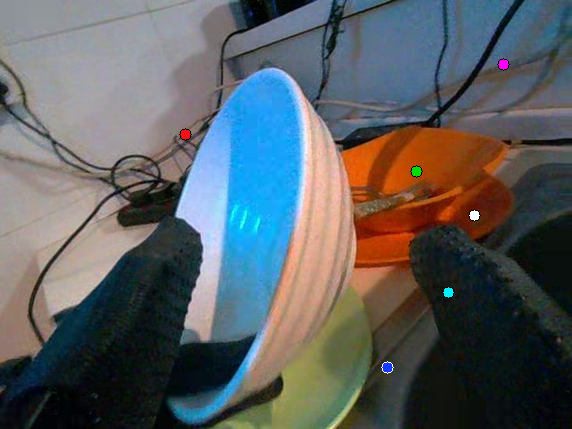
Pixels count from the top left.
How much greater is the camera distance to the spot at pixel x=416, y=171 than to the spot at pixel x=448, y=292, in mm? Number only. 332
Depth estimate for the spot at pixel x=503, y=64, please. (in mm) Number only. 411
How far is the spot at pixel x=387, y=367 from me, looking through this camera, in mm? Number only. 243
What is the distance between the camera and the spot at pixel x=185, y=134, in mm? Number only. 801
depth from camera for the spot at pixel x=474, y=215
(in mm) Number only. 334
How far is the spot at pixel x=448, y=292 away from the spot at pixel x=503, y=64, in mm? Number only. 429
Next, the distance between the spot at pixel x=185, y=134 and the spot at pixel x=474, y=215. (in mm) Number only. 639
